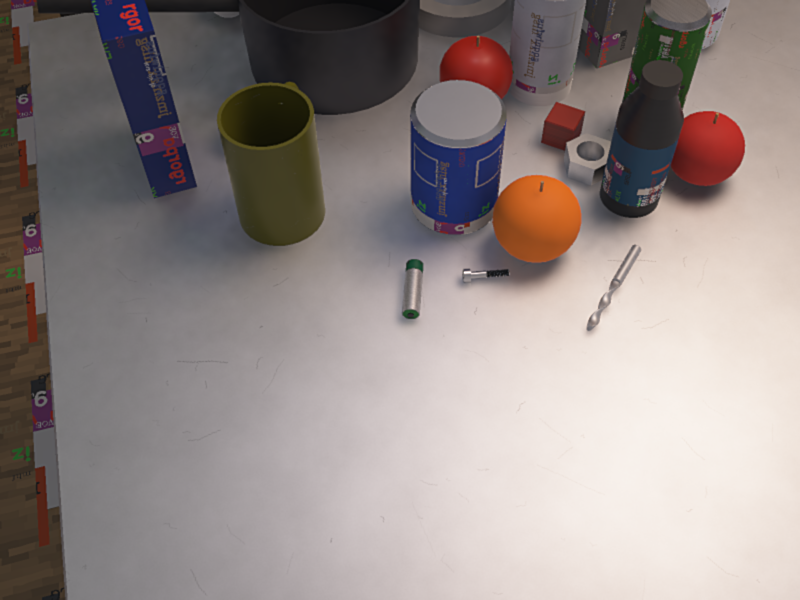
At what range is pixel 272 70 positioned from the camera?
0.851m

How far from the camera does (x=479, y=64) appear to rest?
2.707 feet

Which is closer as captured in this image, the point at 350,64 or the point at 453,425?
the point at 453,425

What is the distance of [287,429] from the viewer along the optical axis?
0.679m

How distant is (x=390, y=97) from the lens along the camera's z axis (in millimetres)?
884

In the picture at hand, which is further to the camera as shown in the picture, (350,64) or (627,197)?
(350,64)

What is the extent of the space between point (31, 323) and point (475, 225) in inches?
42.67

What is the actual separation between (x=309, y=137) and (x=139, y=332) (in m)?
0.202

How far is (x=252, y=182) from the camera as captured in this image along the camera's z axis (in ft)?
2.365

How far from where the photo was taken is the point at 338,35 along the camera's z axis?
798mm

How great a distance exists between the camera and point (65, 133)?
2.831ft

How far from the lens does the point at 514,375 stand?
2.308 feet

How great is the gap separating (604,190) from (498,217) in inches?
4.52

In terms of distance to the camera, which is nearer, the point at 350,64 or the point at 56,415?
the point at 56,415

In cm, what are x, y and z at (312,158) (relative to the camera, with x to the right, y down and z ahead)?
(-6.8, -11.0, 72.8)

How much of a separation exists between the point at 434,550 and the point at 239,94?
0.374m

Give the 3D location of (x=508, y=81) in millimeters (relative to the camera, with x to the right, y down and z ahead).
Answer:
(98, -197, 843)
